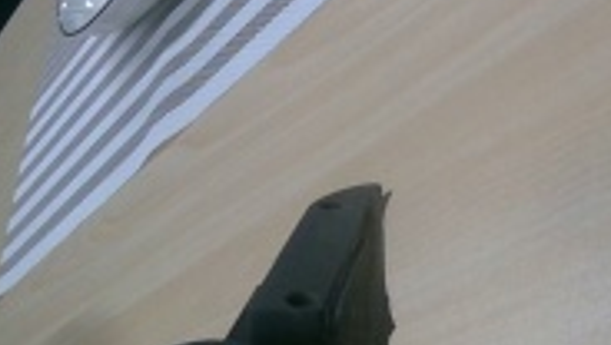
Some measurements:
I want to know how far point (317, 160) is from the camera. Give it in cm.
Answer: Roughly 24.1 centimetres.
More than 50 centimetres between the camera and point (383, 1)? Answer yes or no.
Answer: no
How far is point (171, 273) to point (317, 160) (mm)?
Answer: Roughly 99 millimetres.
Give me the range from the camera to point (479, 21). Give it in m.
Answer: Point (479, 21) sits about 0.193 metres away.
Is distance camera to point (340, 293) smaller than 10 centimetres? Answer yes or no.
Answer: yes
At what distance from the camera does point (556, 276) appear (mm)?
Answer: It's roughly 149 millimetres from the lens.
